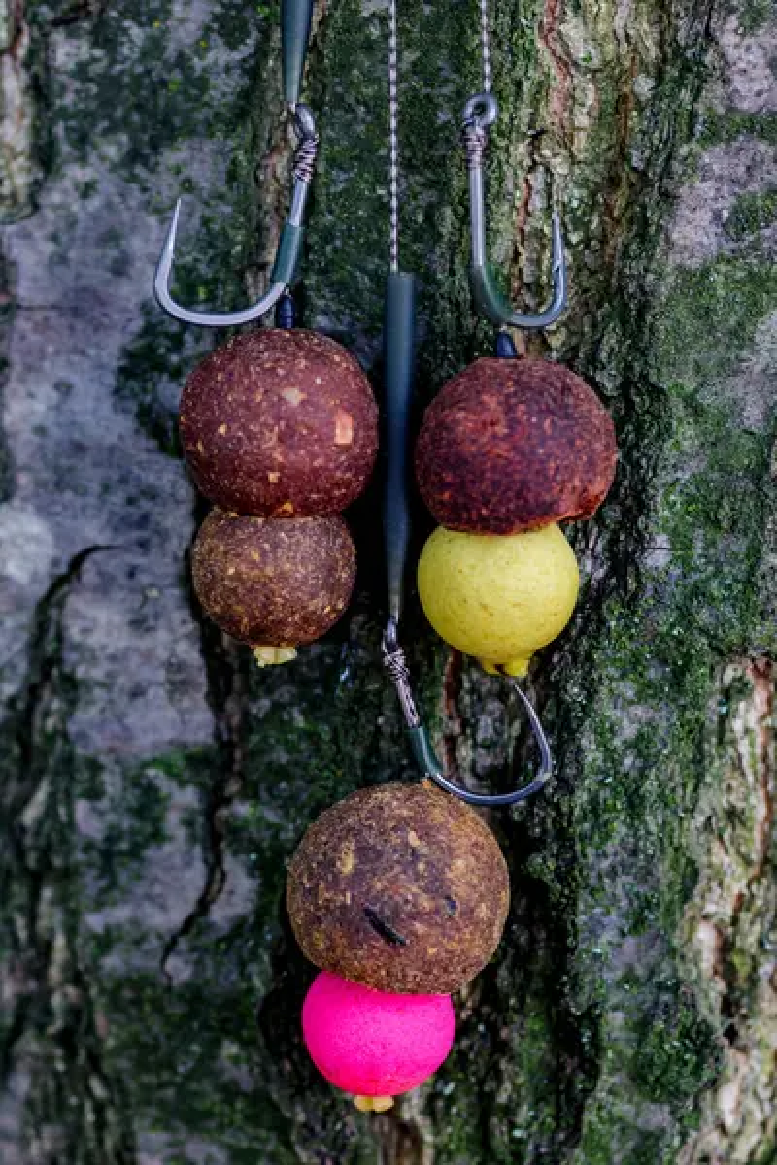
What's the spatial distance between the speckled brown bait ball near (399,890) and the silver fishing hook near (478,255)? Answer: roughly 2.3 in
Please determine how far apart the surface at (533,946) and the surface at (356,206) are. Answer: roughly 3.0 in
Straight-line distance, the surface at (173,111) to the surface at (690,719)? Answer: roughly 3.1 in
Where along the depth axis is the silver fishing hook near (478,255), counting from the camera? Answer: roughly 6.4 in
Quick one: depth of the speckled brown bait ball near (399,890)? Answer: roughly 6.2 in
